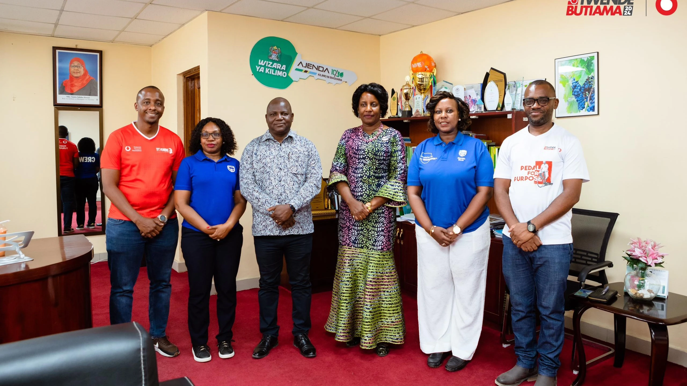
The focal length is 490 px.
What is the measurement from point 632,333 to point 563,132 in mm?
1640

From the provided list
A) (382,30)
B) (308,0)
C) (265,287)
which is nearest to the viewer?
(265,287)

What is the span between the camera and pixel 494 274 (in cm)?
359

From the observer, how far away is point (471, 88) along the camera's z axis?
13.6ft

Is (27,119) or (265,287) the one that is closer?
(265,287)

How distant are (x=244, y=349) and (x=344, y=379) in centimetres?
79

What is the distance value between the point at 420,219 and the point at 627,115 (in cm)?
160

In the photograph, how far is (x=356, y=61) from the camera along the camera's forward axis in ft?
17.5

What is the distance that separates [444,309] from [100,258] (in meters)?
4.65

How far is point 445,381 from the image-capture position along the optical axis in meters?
2.79

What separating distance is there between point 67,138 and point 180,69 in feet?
5.60

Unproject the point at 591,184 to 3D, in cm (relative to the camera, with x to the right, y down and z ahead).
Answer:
(175, -6, 346)

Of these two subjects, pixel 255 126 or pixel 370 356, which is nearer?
pixel 370 356

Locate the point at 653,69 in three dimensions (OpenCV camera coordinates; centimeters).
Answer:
(196, -78, 311)

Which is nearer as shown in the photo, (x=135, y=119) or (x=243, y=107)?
(x=243, y=107)

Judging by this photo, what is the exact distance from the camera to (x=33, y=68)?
5496 mm

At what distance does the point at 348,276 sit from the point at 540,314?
3.77 ft

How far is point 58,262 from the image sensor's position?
2.33 metres

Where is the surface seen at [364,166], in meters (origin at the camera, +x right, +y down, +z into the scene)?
(0.13, -0.16, 3.06)

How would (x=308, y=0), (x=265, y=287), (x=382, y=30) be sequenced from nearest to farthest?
(x=265, y=287) < (x=308, y=0) < (x=382, y=30)

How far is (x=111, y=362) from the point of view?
1.16 m

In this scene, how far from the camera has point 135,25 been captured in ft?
16.5

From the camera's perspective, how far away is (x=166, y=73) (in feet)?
18.3
